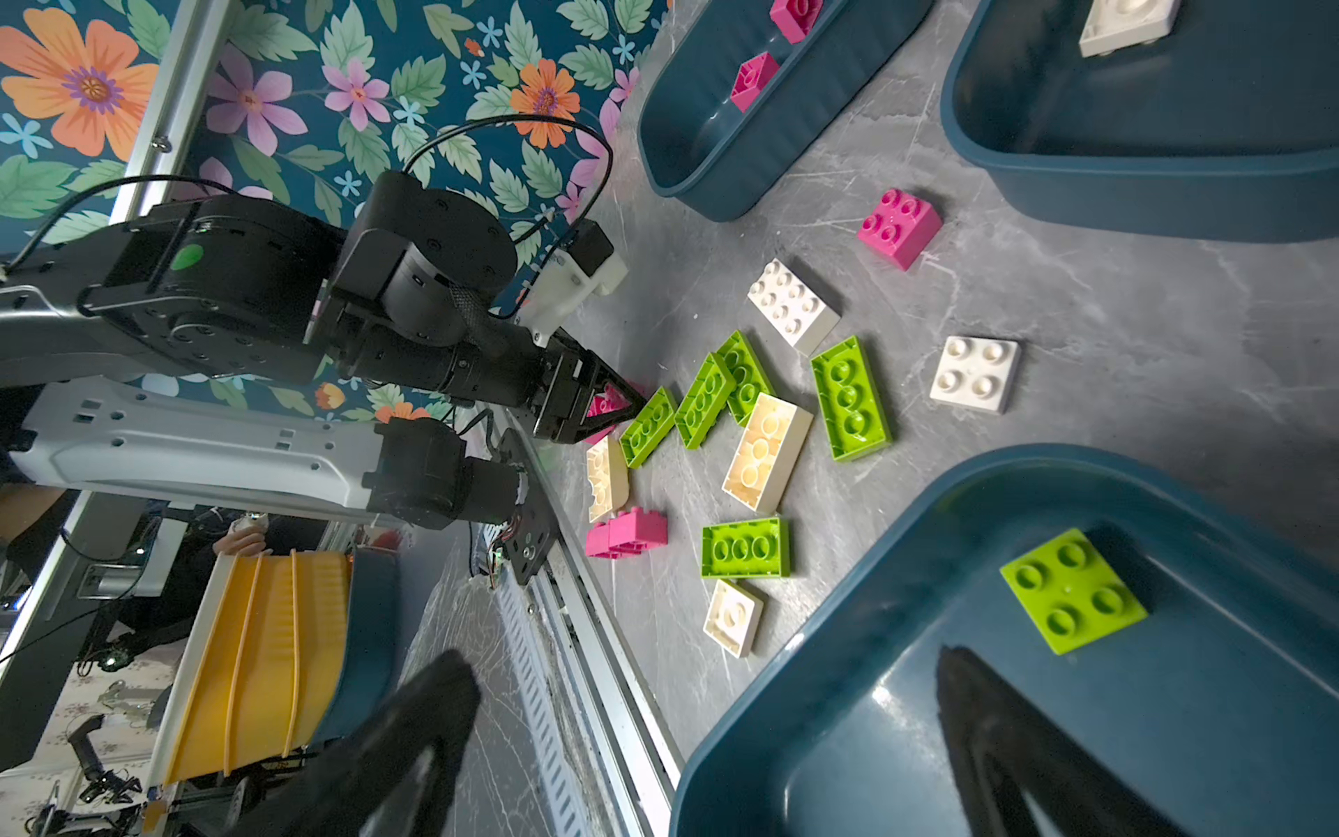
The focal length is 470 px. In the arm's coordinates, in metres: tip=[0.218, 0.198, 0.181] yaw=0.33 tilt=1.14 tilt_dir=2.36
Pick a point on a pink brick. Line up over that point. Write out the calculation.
Pink brick: pixel (904, 222)
Spot straight below the gripper: (962, 666)
Gap right in the picture ≈ 0.029 m, after correcting for the viewing angle (in raw pixels, the point is left of the landing spot)
Gap up in the picture ≈ 0.207 m
Picture right, in the arm's axes = (cos(yaw), sin(yaw)) = (cos(0.33), sin(0.33)) = (0.946, 0.324)
Picture up, in the arm's axes = (-sin(yaw), cos(yaw)) = (-0.324, 0.946)
Move = gap right × picture right + gap up × picture up = 0.029 × (0.946, 0.324) + 0.207 × (-0.324, 0.946) = (-0.040, 0.205) m
Target = tip + move = (0.218, 0.198) + (-0.040, 0.205) = (0.178, 0.403) m
Distance to move = √((-0.040)² + 0.205²) = 0.209 m
Lined up to begin with (within 0.02 m)? 0.209 ≥ 0.02, so no
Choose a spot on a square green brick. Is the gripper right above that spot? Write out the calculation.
Square green brick: pixel (1067, 585)
Spot straight below the gripper: (962, 666)
Gap right in the picture ≈ 0.049 m
Gap up in the picture ≈ 0.025 m
Picture right, in the arm's axes = (cos(yaw), sin(yaw)) = (cos(0.33), sin(0.33)) = (0.946, 0.324)
Picture up, in the arm's axes = (-sin(yaw), cos(yaw)) = (-0.324, 0.946)
Move = gap right × picture right + gap up × picture up = 0.049 × (0.946, 0.324) + 0.025 × (-0.324, 0.946) = (0.038, 0.040) m
Target = tip + move = (0.218, 0.198) + (0.038, 0.040) = (0.256, 0.238) m
Distance to move = √(0.038² + 0.040²) = 0.055 m
Lined up (within 0.02 m)? 0.055 ≥ 0.02, so no
